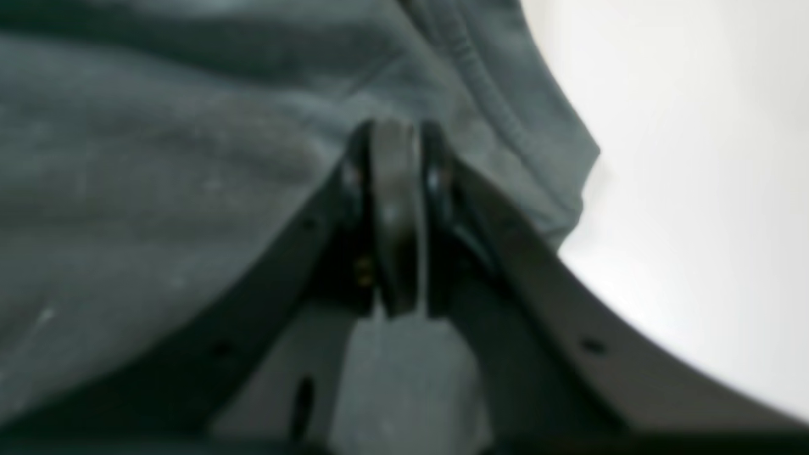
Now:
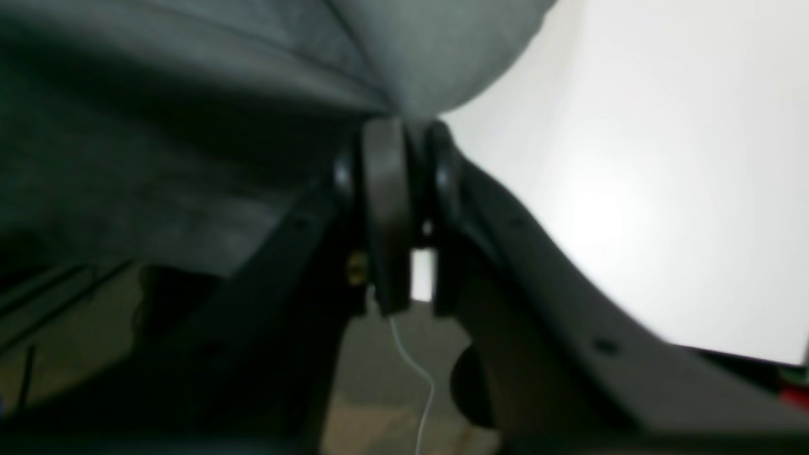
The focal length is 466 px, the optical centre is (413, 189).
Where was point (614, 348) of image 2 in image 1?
on the gripper
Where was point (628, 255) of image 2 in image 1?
out of view
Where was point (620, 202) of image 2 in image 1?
out of view
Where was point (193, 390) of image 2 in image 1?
on the gripper
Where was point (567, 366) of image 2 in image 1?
on the gripper
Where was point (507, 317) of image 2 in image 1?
on the gripper
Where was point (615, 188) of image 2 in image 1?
out of view
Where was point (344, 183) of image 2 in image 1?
on the gripper
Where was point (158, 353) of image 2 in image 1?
on the gripper
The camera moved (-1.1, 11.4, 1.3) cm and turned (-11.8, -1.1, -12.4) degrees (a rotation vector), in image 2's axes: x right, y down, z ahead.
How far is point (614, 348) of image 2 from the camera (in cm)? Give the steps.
In image 1: it moves with the camera, so can't triangulate
Depth by eye ≈ 5.8 cm
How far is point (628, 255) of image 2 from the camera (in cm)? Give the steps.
In image 1: out of view, so can't triangulate
Depth by eye ≈ 18.3 cm
